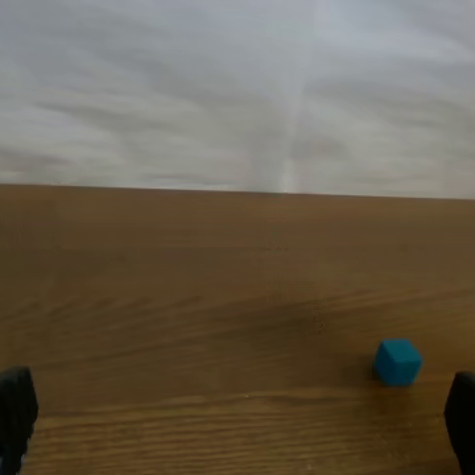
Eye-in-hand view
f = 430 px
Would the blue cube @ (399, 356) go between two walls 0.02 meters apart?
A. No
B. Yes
A.
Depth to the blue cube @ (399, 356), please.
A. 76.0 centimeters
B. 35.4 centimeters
B.
